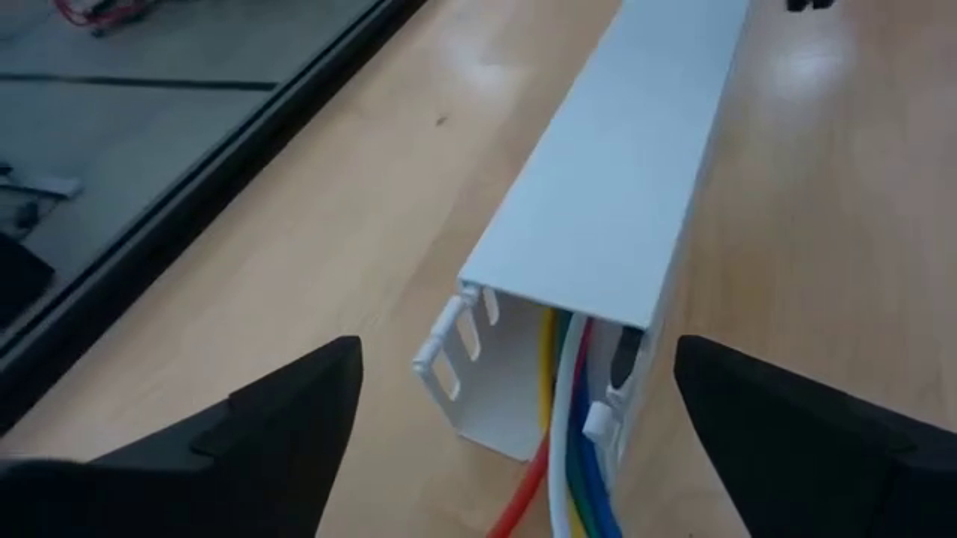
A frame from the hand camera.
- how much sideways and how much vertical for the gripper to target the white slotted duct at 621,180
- 2.7 centimetres to the right, 3.5 centimetres up
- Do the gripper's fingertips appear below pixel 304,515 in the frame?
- no
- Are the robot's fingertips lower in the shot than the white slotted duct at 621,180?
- yes
